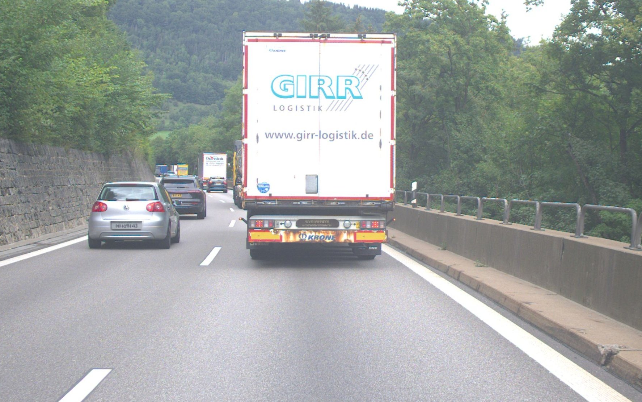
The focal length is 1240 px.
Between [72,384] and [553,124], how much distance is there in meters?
30.5

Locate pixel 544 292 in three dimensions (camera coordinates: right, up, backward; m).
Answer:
(2.78, -1.13, -15.40)

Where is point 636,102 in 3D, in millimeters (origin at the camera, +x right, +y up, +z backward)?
(8818, 2725, -34602)

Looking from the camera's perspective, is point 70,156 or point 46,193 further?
point 70,156

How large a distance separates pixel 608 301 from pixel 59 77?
22741mm

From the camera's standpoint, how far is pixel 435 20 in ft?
179

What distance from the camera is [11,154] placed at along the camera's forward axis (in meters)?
28.5

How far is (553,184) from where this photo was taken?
40.1 m

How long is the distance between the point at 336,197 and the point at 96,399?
11.6 metres

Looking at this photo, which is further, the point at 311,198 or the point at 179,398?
the point at 311,198

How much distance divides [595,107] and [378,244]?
19.0m

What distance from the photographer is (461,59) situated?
2450 inches

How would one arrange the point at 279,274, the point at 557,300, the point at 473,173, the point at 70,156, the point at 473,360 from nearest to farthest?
the point at 473,360 < the point at 557,300 < the point at 279,274 < the point at 70,156 < the point at 473,173

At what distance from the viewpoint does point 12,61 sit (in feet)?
91.2

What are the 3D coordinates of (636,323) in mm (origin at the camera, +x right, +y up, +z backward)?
(3047, -1176, -11957)

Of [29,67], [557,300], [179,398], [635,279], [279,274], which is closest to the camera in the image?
[179,398]

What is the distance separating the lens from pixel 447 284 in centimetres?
1808

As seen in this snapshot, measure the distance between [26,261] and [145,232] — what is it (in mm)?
3679

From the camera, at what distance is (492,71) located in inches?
2115

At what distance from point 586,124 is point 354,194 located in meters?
19.4

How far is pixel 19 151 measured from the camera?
2959 cm

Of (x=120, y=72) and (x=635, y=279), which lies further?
(x=120, y=72)

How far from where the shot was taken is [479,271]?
1865 cm
